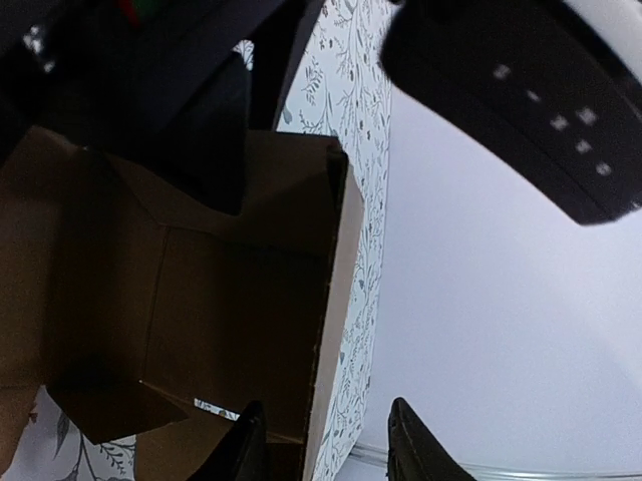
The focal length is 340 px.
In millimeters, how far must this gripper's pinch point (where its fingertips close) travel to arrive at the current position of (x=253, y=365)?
64

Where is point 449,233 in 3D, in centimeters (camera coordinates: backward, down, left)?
(-59.2, -0.8, -23.0)

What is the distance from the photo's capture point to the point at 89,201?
0.392 ft

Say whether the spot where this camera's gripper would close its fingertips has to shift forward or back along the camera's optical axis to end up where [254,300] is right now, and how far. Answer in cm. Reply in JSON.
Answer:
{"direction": "forward", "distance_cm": 6.0}

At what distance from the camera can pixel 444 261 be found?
59.9 centimetres

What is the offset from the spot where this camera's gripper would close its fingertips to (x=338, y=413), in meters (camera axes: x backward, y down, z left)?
(-0.405, 0.226, -0.024)

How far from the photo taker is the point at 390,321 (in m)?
0.647

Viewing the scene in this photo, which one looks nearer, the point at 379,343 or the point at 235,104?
the point at 235,104

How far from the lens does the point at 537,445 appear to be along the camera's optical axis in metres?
0.533

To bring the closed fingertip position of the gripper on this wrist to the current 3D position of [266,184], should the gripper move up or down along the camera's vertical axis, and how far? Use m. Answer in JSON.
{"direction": "up", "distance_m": 0.070}

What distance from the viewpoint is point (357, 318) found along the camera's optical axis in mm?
526

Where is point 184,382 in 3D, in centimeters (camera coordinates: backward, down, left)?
(-15.0, 7.1, 6.9)

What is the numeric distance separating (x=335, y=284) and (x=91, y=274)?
0.109 m

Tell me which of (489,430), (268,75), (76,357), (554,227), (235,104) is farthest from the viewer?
(489,430)

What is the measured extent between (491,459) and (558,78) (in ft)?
2.670

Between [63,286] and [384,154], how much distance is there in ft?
1.807

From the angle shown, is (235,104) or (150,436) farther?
(150,436)

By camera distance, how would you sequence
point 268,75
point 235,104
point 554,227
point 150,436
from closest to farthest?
point 235,104 < point 268,75 < point 150,436 < point 554,227

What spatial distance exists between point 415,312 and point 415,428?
58.2 centimetres

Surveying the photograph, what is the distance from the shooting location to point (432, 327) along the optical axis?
2.017 feet

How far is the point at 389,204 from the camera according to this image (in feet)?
2.075

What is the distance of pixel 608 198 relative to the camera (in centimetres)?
3.7

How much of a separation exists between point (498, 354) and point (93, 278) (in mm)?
650

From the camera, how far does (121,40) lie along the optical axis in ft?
0.097

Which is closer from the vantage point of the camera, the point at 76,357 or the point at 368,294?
the point at 76,357

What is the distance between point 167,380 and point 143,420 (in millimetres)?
34

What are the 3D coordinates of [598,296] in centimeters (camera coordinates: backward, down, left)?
(-48.1, 10.5, -50.6)
